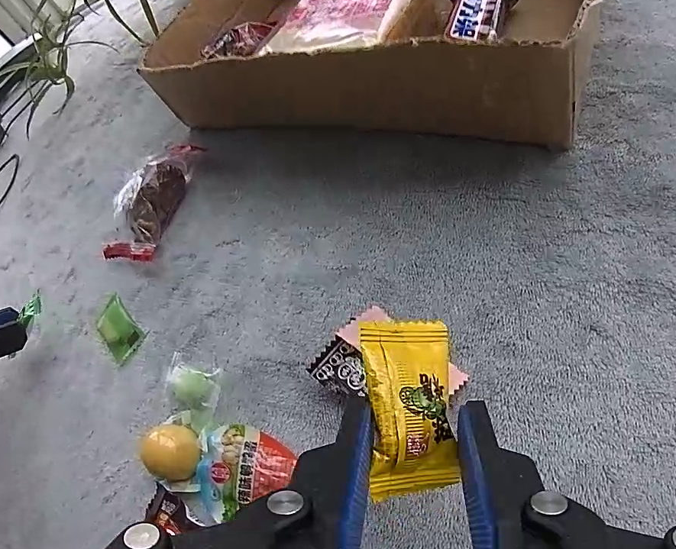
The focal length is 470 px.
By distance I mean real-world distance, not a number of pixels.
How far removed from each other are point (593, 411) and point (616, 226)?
0.254 feet

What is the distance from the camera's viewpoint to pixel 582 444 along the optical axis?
139 mm

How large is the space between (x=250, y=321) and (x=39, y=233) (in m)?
0.27

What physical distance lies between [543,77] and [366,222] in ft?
0.33

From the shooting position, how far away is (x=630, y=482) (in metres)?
0.13

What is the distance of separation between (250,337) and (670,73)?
0.832 ft

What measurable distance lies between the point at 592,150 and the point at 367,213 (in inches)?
4.28

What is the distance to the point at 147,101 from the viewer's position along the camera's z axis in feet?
1.20

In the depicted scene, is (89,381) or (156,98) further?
(156,98)

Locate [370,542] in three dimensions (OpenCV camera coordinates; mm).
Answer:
(9, 99, 154)

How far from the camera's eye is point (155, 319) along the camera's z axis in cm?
24.5

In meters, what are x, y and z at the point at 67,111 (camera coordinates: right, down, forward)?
(-0.313, -0.184, 0.449)

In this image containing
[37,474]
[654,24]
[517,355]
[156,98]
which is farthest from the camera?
[156,98]

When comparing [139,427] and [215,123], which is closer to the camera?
[139,427]

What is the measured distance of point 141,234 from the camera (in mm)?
260

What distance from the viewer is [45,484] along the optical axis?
233 mm

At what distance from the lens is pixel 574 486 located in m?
0.13

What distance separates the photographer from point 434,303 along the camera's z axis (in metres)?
0.18

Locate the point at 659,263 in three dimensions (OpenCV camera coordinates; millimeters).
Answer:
(125, -6, 154)

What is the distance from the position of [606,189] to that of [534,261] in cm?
4.8

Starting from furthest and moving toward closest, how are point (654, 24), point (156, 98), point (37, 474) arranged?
point (156, 98) → point (37, 474) → point (654, 24)

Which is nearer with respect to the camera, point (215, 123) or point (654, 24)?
point (654, 24)

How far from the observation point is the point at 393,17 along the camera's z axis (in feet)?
0.72
